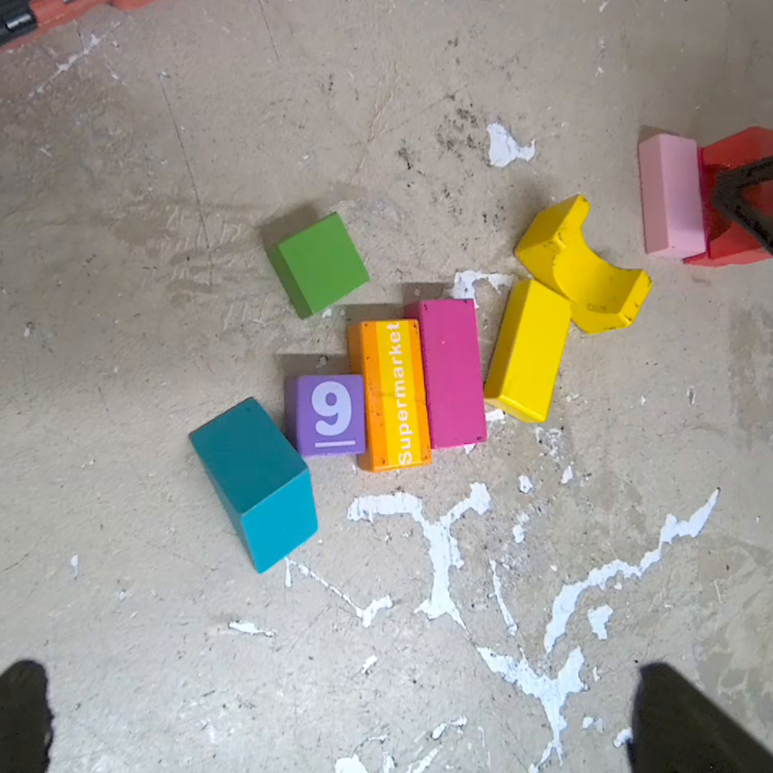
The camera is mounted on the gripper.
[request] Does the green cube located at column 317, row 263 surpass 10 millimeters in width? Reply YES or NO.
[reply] YES
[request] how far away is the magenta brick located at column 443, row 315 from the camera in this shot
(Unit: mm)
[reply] 264 millimeters
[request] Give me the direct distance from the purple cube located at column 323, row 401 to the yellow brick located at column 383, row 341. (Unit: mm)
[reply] 36 millimeters
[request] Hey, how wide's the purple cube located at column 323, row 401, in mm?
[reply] 32 millimeters
